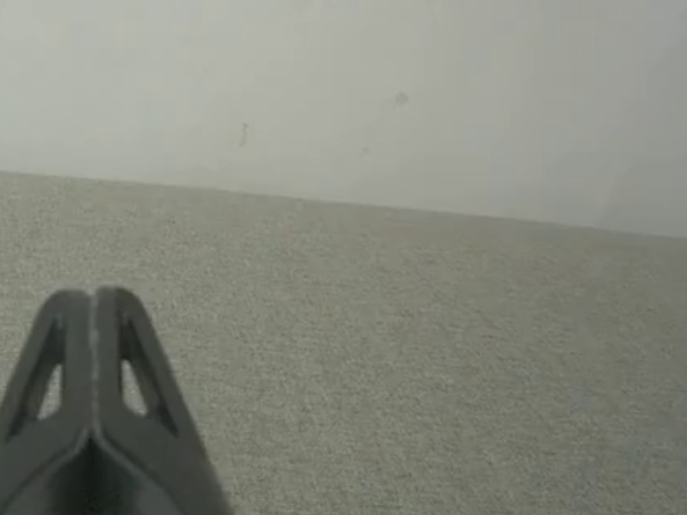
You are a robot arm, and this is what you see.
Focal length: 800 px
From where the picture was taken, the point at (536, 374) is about 40.4 cm away.
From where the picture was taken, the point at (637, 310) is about 49.4 cm away.
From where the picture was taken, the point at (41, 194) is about 45.2 cm away.
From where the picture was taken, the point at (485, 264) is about 50.1 cm away.
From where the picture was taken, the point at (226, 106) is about 65.6 cm away.
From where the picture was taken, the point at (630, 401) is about 40.4 cm away.
